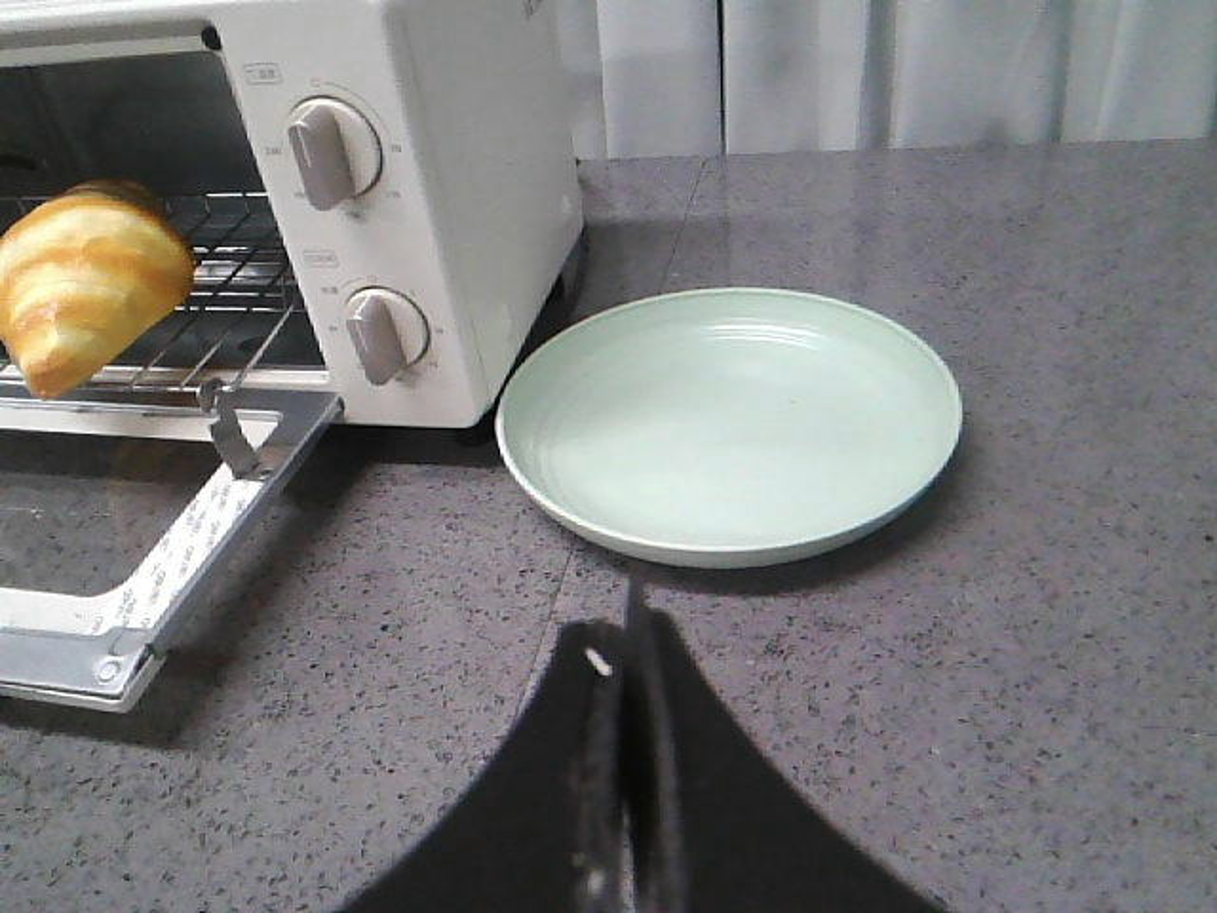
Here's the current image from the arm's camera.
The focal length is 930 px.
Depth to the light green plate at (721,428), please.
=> 42.5 cm or so.
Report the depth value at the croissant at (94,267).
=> About 37.7 cm from the camera.
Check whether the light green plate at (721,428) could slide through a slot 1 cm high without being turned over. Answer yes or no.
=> no
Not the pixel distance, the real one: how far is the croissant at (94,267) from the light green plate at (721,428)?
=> It comes to 26.9 cm.
